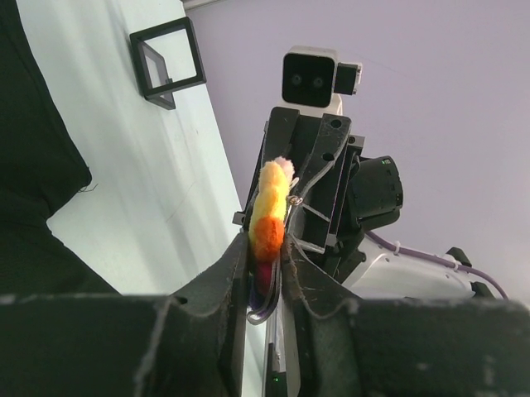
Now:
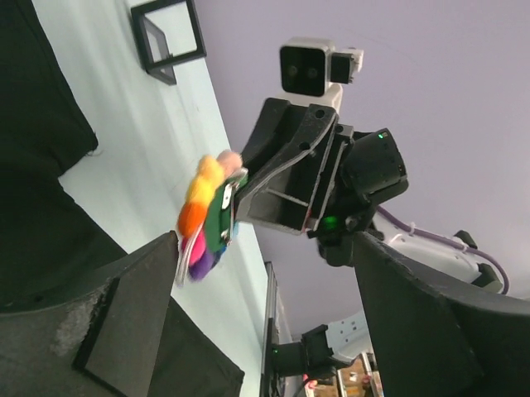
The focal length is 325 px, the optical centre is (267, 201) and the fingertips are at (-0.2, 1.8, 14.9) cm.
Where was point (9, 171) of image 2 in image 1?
out of view
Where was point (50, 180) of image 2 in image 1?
[37, 224]
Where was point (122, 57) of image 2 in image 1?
[119, 84]
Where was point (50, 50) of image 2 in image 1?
[42, 83]
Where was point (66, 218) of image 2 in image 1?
[54, 265]
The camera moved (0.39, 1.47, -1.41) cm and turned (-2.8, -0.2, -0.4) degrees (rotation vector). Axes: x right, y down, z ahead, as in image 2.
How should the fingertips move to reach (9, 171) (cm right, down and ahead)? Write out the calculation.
In image 1: out of view, so can't triangulate
Depth by eye ≈ 15.7 cm
Right of the camera ≈ -12.7 cm
Down from the camera ≈ -1.4 cm
From the fingertips = (right, down, depth) - fingertips = (-12.7, -1.4, 15.7) - (-0.2, 1.8, 14.9) = (-12.5, -3.2, 0.8) cm
Between the fingers? no
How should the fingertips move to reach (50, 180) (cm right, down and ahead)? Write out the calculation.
In image 1: (37, 224)
Lens distortion: small
Corrected for the turn = (37, 224) rotated by (2.8, 0.2, 0.4) degrees = (39, 206)
Shift in y = 206 - 180 = 26 px
Pixels from centre = 206 - 201 = 5 px
Depth = (focal length × move down - pixels from centre × move ahead) / shift = (325 × 1.47 - 5 × (-1.41)) / 26 = (477.75 - (-7.05)) / 26 = 484.8 / 26 = 18.6 cm
Right of the camera ≈ -12.6 cm
Down from the camera ≈ -1.2 cm
From the fingertips = (right, down, depth) - fingertips = (-12.6, -1.2, 18.6) - (-0.2, 1.8, 14.9) = (-12.4, -3.0, 3.7) cm
Between the fingers? no
